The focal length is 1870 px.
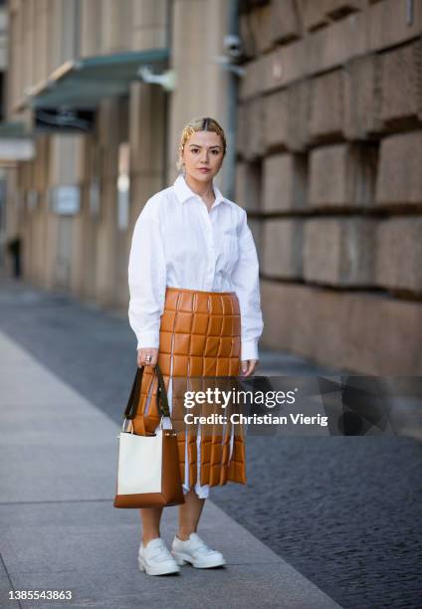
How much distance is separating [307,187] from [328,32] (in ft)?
7.59

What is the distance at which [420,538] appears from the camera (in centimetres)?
820

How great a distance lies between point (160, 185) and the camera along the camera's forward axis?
2843cm

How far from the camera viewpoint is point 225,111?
22.1 m

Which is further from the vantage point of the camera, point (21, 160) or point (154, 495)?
point (21, 160)

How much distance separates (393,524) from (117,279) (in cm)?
2307

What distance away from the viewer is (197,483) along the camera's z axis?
721 centimetres

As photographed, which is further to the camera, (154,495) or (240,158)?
(240,158)

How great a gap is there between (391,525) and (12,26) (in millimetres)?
49173

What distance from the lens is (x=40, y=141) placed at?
4767 centimetres

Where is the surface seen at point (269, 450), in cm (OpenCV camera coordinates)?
(36, 90, 1160)

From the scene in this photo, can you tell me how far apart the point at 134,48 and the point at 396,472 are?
19584 millimetres

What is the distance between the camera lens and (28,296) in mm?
38357

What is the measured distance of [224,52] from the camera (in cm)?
2214

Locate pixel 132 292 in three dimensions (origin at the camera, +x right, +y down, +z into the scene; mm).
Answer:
(-298, -47, 7145)

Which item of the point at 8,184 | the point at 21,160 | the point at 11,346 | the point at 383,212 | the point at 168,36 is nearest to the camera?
the point at 383,212

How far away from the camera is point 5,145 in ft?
151

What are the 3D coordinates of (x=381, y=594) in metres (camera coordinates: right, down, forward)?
(0.63, 1.08, 6.97)

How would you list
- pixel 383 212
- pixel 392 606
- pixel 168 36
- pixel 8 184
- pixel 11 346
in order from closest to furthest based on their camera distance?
1. pixel 392 606
2. pixel 383 212
3. pixel 11 346
4. pixel 168 36
5. pixel 8 184

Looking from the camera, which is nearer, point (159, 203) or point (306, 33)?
point (159, 203)

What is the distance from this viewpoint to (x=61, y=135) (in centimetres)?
4213

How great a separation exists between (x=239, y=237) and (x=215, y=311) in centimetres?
43

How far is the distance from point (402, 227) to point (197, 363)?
8049mm
